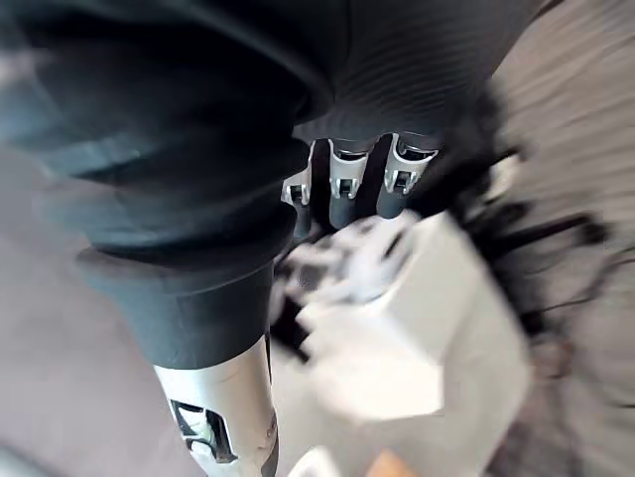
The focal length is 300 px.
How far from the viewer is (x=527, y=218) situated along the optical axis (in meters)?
0.853

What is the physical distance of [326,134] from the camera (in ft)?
0.322

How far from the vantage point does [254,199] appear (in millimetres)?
69

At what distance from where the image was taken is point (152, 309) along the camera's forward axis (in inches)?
2.97

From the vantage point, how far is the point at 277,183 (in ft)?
0.238

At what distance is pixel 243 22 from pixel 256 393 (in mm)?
111

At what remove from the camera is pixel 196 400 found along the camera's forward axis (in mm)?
103

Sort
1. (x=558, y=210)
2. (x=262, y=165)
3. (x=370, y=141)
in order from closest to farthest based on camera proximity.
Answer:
(x=262, y=165), (x=370, y=141), (x=558, y=210)

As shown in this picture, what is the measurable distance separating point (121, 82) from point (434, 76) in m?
0.079

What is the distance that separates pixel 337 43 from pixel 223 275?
2.29 inches

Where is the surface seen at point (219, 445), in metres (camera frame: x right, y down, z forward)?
(-0.034, 0.075, 0.113)

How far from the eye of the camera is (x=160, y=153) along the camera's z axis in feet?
0.177

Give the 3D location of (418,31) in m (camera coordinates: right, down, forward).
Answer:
(0.026, -0.053, 0.073)

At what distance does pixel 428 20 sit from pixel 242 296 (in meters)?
0.081

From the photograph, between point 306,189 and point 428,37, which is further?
point 306,189

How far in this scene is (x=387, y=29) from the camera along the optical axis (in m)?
0.071

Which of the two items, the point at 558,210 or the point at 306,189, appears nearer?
the point at 306,189

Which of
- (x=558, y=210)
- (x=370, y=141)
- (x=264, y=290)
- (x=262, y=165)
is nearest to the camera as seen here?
(x=262, y=165)

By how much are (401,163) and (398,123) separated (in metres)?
0.056

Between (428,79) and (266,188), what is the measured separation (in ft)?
0.192

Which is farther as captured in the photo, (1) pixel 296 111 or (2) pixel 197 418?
(2) pixel 197 418

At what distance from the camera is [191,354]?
8.9cm

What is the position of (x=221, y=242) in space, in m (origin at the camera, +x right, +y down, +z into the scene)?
(-0.020, -0.001, 0.068)
